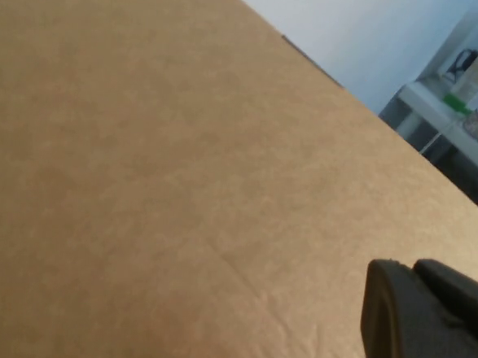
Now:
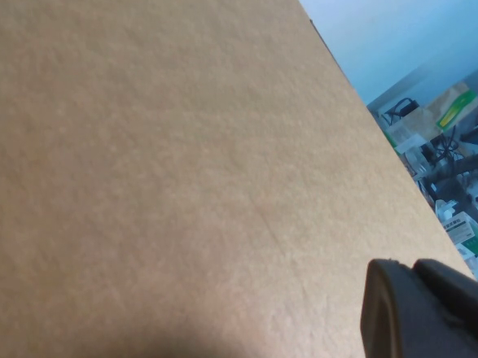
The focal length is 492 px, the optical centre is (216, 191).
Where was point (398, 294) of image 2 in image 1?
on the gripper
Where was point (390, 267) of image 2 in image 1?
on the gripper
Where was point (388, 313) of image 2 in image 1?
on the gripper
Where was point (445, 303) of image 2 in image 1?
on the gripper
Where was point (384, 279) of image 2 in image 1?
on the gripper
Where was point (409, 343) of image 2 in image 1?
on the gripper
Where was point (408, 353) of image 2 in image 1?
on the gripper
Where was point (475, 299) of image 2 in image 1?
on the gripper
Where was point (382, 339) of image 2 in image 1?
on the gripper
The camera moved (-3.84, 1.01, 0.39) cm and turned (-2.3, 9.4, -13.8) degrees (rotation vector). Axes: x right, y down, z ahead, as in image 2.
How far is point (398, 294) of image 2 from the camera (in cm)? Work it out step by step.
Same point in image 1: it moves with the camera, so can't triangulate
Depth by eye: about 9.5 cm
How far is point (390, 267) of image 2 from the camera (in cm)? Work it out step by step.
Same point in image 1: it moves with the camera, so can't triangulate
Depth by eye: about 10.9 cm
